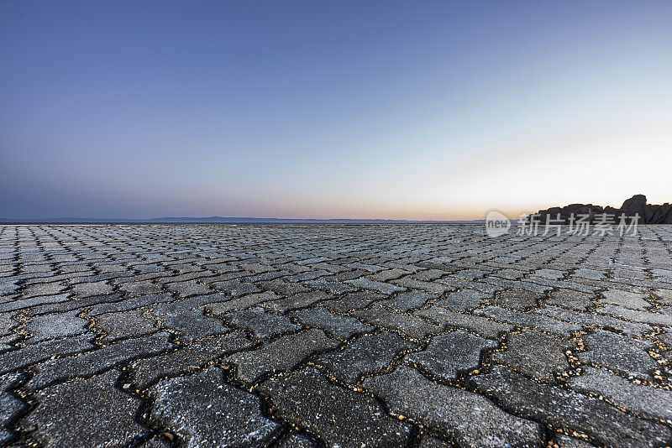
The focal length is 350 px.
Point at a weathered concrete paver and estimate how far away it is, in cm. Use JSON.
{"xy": [364, 356], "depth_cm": 51.7}
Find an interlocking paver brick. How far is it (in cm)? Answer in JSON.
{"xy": [97, 360], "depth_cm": 50.0}
